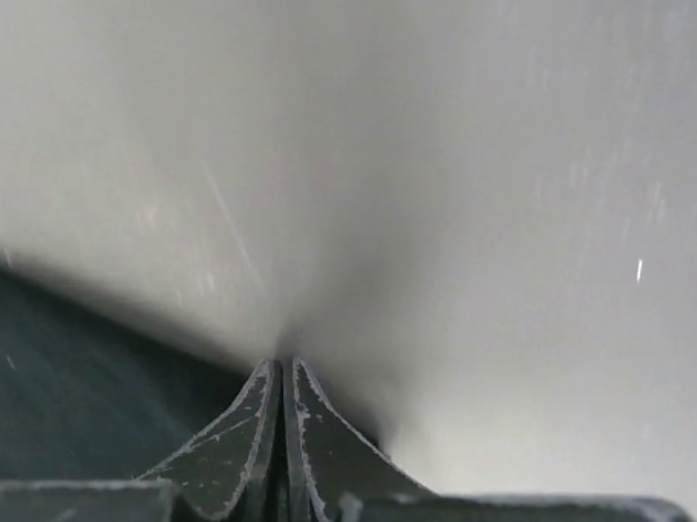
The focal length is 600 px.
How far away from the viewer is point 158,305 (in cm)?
14.7

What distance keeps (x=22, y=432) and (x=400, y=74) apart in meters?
0.139

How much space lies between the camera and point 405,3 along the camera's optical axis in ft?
0.374

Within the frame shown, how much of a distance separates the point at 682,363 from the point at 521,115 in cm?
6.6

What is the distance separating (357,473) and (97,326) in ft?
0.315

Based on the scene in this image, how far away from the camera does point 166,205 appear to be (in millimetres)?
136

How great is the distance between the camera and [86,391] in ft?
0.501

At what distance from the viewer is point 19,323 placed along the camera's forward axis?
0.148 meters

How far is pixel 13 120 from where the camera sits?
133 millimetres

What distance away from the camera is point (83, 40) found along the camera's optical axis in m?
0.124

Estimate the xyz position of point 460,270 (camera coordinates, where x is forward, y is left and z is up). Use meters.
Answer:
(0.134, -0.024, -0.002)

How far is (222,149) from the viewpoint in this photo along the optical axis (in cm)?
12.9

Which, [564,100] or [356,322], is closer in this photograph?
[564,100]

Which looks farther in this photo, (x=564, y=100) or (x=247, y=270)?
(x=247, y=270)

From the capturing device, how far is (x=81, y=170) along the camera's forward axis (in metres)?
0.135

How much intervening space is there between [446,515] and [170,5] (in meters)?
0.115

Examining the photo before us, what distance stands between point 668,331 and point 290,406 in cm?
8.3

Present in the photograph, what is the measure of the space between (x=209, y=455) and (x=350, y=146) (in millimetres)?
69

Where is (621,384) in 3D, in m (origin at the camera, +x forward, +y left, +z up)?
(0.139, -0.061, -0.028)

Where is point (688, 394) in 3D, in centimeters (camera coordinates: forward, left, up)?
(13.8, -7.5, -3.0)

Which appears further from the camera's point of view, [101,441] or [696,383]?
[101,441]
